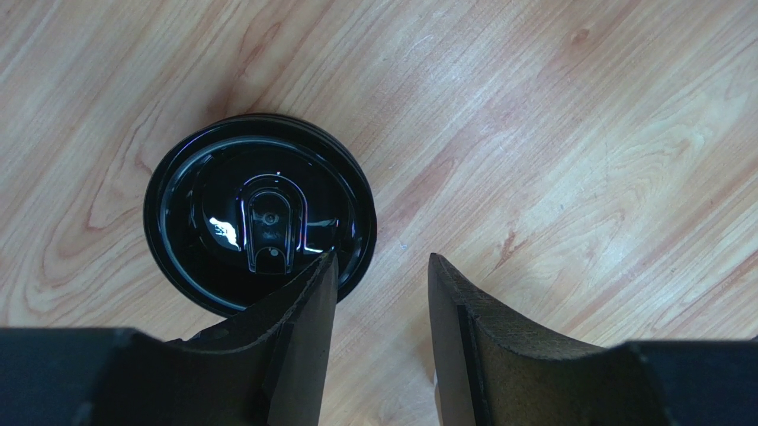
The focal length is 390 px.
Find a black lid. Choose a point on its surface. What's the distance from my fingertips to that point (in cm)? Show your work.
Where the fingertips would meet: pixel (382, 265), depth ~ 14.9 cm
Black lid: pixel (259, 200), depth ~ 15.9 cm
Forward = object depth - fingertip depth = 15.9 - 14.9 = 1.0 cm
Right of the fingertips ~ -5.1 cm
Down from the fingertips ~ -2.6 cm
Total distance = sqrt(forward**2 + right**2 + down**2) = sqrt(1.0**2 + (-5.1)**2 + (-2.6)**2) = 5.8 cm
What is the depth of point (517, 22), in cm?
17.5
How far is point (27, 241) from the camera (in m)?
0.177
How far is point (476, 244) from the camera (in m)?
0.213
